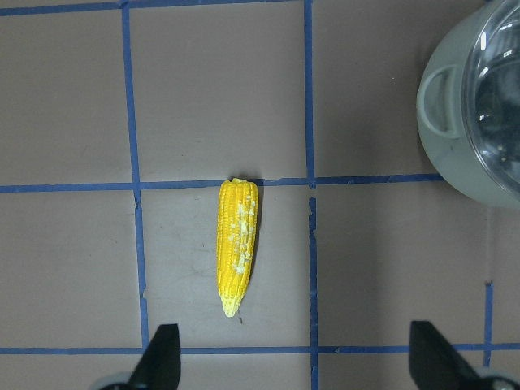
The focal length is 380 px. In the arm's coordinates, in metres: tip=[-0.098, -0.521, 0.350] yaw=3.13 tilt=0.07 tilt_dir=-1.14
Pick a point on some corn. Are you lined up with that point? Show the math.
Corn: pixel (239, 194)
Where the gripper would land: (281, 224)
Error right in the picture ≈ -0.052 m
Error up in the picture ≈ 0.044 m
Picture right, in the arm's axes = (cos(yaw), sin(yaw)) = (cos(3.13), sin(3.13)) = (-1.000, 0.012)
Picture up, in the arm's axes = (-sin(yaw), cos(yaw)) = (-0.012, -1.000)
Move = error right × picture right + error up × picture up = -0.052 × (-1.000, 0.012) + 0.044 × (-0.012, -1.000) = (0.051, -0.045) m
New position = tip + move = (-0.098, -0.521) + (0.051, -0.045) = (-0.047, -0.566) m
Length of the move = √(0.051² + (-0.045)²) = 0.068 m
Lined up (within 0.02 m)? 0.068 ≥ 0.02, so no
